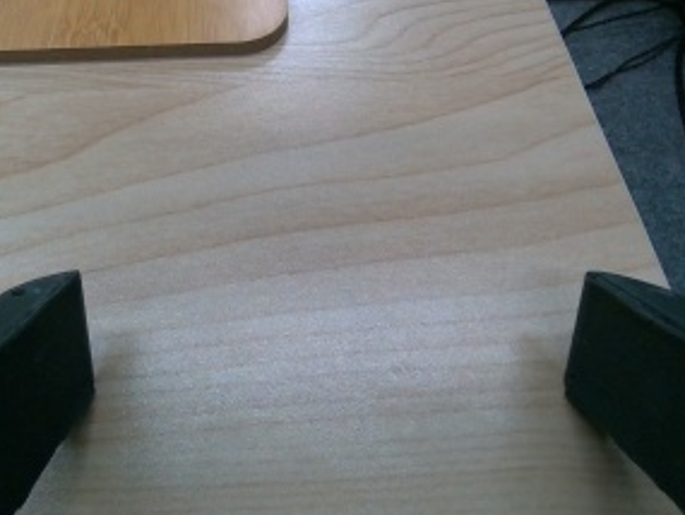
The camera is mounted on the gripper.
Q: how far apart the spot at pixel (248,383) and the spot at pixel (640,359)
I need it in cm.
A: I'd say 6.3 cm.
Q: how far apart the spot at pixel (662,174) and the spot at pixel (400,179)
I need it in cm.
A: I'd say 107.0 cm.
Q: how far apart the spot at pixel (453,210) and the spot at pixel (558,393)
I need it in cm.
A: I'd say 4.3 cm.
Q: Which is nearer to us in this shot, the spot at pixel (662,174) or the spot at pixel (248,383)?
A: The spot at pixel (248,383) is the nearer one.
Q: Check whether the distance from the camera to the spot at pixel (453,210) exceeds 8.8 cm. Answer yes or no.
A: yes
Q: Give the range difference of the spot at pixel (558,393) relative to the spot at pixel (640,359). I need it in cm.
A: It's 2.6 cm deeper.
Q: depth of the spot at pixel (272,152)
I need it in cm.
A: 12.2 cm.
